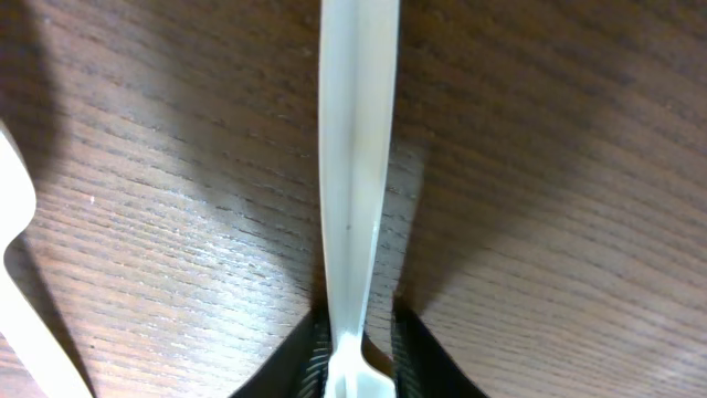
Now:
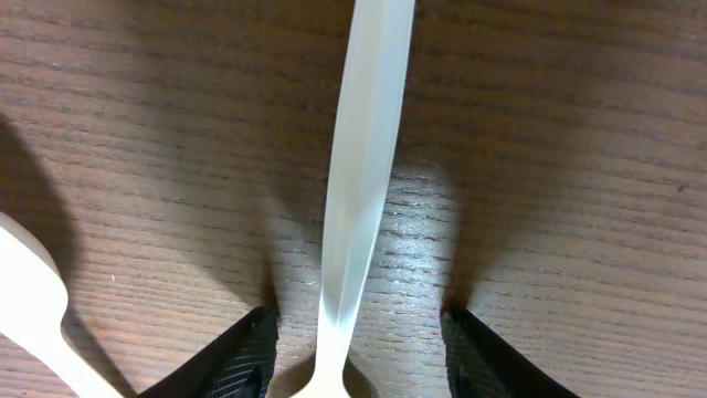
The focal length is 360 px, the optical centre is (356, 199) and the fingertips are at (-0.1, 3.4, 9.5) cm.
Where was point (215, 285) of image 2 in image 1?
[222, 231]
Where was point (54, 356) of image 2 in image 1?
out of view
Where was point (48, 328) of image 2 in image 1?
out of view
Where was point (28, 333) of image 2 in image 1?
out of view
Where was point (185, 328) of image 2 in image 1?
[165, 275]
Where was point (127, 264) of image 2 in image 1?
[119, 187]
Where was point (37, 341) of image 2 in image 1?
out of view
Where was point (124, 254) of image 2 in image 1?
[118, 174]
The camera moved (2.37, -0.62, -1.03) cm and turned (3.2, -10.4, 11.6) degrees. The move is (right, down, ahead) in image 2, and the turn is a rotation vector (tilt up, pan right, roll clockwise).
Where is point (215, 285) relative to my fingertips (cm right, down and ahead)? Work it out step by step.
Match in image 1: (222, 231)
Lens distortion: small
Corrected for the turn = (222, 231) rotated by (-3.2, 10.4, -11.6) degrees = (302, 268)
Parallax in x = 302 - 215 = 87 px
Pixels from centre = 302 - 356 = -54 px
Depth = (focal length * move right - pixels from centre * move ahead) / parallax = (360 * 2.37 - (-54) * (-1.03)) / 87 = (853.2 - 55.62) / 87 = 797.58 / 87 = 9.2 cm
Right of the camera = (x - centre x) * depth / focal length = (215 - 356) * 9.2 / 360 = -3.6 cm
Down from the camera = (y - centre y) * depth / focal length = (285 - 199) * 9.2 / 360 = 2.2 cm
Offset = (right, down, depth) - fingertips = (-3.6, 2.2, 9.2) - (-0.1, 3.4, 9.5) = (-3.5, -1.2, -0.3) cm
Between the fingers? maybe
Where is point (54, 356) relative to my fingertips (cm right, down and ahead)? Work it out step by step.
Match in image 1: out of view, so can't triangulate
Depth ≈ 9.8 cm
Right of the camera = (x - centre x) * depth / focal length = (54 - 356) * 9.8 / 360 = -8.2 cm
Down from the camera = (y - centre y) * depth / focal length = (356 - 199) * 9.8 / 360 = 4.3 cm
Offset = (right, down, depth) - fingertips = (-8.2, 4.3, 9.8) - (-0.1, 3.4, 9.5) = (-8.1, 0.9, 0.3) cm
Between the fingers? no
